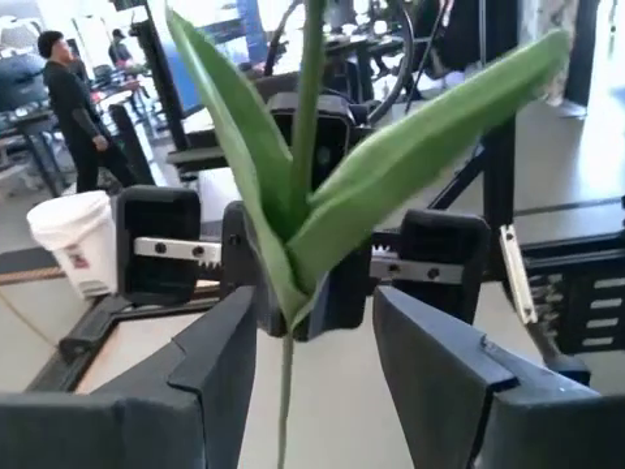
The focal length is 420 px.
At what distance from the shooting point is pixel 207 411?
0.059 meters

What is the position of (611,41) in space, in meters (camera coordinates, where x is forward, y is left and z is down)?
(3.753, -2.518, -1.634)

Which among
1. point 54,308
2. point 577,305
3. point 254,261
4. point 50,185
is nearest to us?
point 254,261

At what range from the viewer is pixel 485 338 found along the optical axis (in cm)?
7.7

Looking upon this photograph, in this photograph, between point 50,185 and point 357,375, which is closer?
point 357,375

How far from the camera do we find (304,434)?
541 millimetres

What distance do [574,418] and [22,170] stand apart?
5385mm

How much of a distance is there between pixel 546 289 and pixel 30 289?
341.9 cm

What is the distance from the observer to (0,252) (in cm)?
367.6

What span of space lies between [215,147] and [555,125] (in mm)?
3339

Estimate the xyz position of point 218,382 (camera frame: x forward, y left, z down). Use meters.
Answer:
(0.064, 0.015, 0.023)

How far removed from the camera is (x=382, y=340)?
0.104m

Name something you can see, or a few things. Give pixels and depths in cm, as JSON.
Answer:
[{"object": "leafed stem", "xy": [291, 196], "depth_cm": 9.9}]

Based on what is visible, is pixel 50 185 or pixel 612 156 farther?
pixel 50 185

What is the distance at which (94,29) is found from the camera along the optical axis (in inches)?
170.72

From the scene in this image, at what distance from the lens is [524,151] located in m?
3.344

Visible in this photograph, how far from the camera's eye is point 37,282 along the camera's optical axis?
311.1cm

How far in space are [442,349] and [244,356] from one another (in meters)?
0.037
